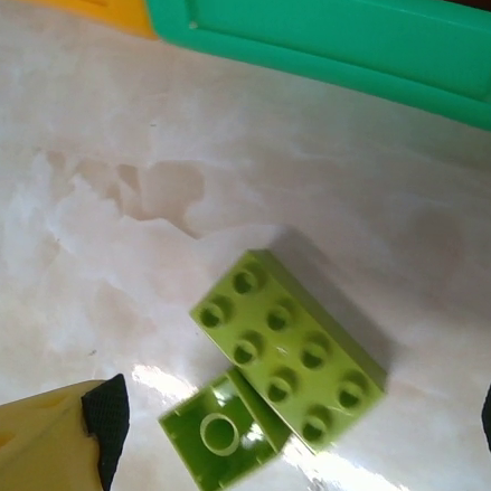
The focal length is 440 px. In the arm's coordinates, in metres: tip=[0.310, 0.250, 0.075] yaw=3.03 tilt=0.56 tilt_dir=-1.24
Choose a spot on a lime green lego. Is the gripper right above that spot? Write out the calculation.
Lime green lego: pixel (304, 365)
Spot straight below the gripper: (341, 357)
Offset right in the picture ≈ -0.011 m
Offset up in the picture ≈ -0.002 m
Picture right, in the arm's axes = (cos(yaw), sin(yaw)) = (cos(3.03), sin(3.03)) = (-0.994, 0.111)
Picture up, in the arm's axes = (-sin(yaw), cos(yaw)) = (-0.111, -0.994)
Move = offset right × picture right + offset up × picture up = -0.011 × (-0.994, 0.111) + (-0.002) × (-0.111, -0.994) = (0.011, 0.001) m
Goal = tip + move = (0.310, 0.250) + (0.011, 0.001) = (0.321, 0.251) m
Distance to move = √(0.011² + 0.001²) = 0.011 m
Lined up (within 0.02 m)? 0.011 < 0.02, so yes
